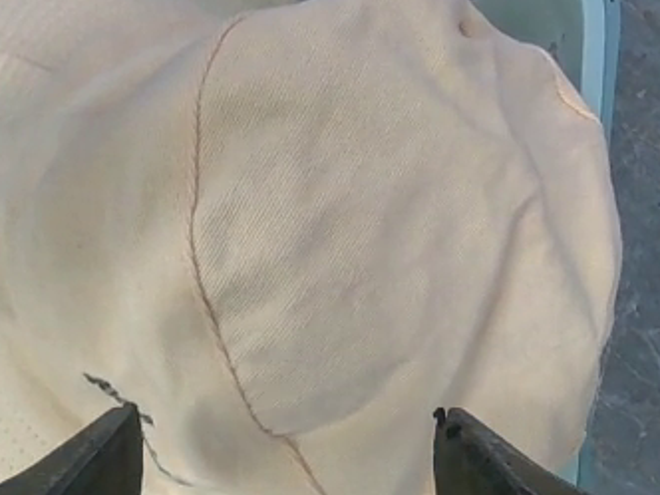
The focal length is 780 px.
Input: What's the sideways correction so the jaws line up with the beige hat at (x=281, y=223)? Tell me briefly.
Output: About 0.1 centimetres left, I think.
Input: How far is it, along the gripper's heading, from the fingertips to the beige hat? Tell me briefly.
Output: Around 3.8 centimetres to go.
